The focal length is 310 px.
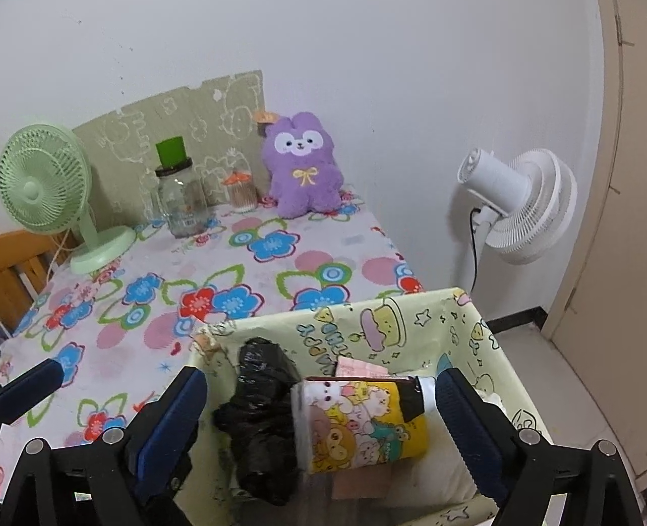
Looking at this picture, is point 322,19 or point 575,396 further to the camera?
point 575,396

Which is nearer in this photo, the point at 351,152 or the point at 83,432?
the point at 83,432

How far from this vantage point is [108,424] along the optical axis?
0.747 feet

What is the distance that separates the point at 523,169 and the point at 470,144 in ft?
0.525

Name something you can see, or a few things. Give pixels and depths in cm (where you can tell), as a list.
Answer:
- purple plush [303,173]: 53.6 cm
- roll [363,425]: 14.0 cm
- desk [242,264]: 44.8 cm
- glass jar [182,203]
- black bag [262,410]: 16.5 cm
- box [489,344]: 16.7 cm

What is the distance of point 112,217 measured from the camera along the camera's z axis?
62.4cm

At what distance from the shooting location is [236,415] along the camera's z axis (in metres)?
0.164

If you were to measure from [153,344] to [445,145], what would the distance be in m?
0.730

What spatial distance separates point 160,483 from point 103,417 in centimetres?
27.1

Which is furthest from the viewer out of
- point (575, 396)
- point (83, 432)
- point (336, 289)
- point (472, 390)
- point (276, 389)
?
point (575, 396)

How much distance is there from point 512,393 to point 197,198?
0.552 m

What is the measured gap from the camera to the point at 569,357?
95.1 centimetres

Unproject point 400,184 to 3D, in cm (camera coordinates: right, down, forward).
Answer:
(18.6, -19.2, 72.3)

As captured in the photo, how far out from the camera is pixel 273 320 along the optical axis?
20.3 centimetres

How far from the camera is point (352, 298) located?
1.183 ft

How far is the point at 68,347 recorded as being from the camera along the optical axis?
32.2 centimetres

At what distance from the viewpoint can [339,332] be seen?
21.3 cm

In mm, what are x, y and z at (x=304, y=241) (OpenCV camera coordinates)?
(-29, -33, 482)
